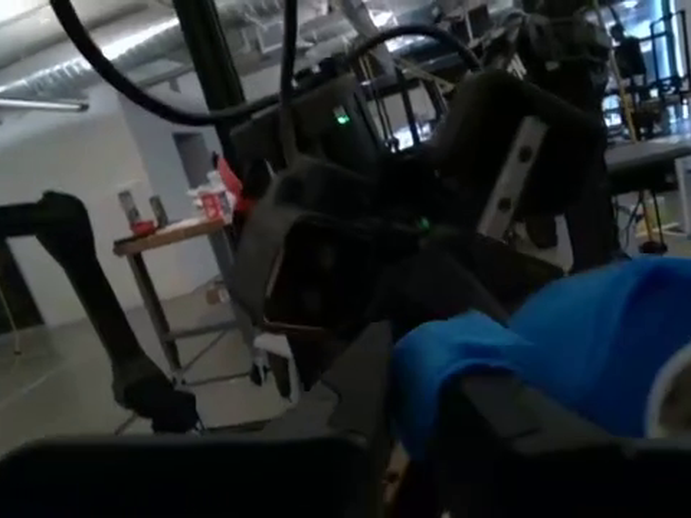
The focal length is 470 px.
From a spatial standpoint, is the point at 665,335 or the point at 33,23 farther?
the point at 33,23

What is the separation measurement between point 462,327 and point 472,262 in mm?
76

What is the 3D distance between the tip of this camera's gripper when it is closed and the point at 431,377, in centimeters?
2.6

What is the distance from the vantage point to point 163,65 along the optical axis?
459.9 centimetres

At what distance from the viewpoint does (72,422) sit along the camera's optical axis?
112.03 inches

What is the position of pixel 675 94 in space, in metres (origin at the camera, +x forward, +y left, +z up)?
(4.245, -3.101, 1.549)

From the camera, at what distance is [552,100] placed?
16.5 cm

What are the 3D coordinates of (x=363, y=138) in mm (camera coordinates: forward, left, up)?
(229, -9, 59)

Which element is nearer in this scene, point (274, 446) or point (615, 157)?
point (274, 446)

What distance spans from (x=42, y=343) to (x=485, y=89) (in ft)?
19.072

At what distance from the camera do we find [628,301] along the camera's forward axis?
0.082 metres

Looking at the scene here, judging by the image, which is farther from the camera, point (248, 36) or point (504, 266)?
point (248, 36)

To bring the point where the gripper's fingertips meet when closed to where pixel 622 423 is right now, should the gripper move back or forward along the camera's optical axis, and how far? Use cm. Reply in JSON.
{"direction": "back", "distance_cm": 3.1}

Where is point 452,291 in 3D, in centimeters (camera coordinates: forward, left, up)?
(16.3, -3.8, -1.1)

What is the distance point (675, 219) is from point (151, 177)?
15.852 feet

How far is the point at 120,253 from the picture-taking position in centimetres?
271.7

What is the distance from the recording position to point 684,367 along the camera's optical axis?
0.260 feet

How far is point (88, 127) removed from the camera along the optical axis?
16.021 ft

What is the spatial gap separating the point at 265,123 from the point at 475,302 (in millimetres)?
142

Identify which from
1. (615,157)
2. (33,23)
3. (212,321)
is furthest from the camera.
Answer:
(33,23)

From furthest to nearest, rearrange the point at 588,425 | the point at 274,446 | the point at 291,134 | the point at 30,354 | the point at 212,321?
1. the point at 30,354
2. the point at 212,321
3. the point at 291,134
4. the point at 588,425
5. the point at 274,446

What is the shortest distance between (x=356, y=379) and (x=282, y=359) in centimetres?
138.8

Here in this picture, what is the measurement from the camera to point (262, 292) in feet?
0.568

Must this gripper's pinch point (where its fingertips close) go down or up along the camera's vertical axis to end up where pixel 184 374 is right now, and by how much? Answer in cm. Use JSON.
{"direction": "down", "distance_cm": 76.2}

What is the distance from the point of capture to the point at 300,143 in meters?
0.226

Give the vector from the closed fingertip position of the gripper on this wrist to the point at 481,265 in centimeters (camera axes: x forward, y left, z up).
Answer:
(5.6, -3.5, 1.7)

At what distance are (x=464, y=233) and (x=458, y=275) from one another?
19 millimetres
